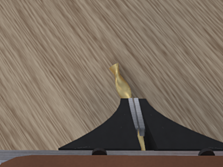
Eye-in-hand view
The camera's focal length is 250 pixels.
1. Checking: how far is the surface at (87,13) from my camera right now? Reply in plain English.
Its depth is about 24.1 cm.
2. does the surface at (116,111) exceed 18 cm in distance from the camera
No
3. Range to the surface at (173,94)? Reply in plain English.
21.7 cm.
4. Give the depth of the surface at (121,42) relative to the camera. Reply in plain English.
About 23.2 cm from the camera.
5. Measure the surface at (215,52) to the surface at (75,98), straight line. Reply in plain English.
Approximately 13.1 cm.
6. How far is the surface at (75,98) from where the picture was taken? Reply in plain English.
Roughly 23.3 cm.
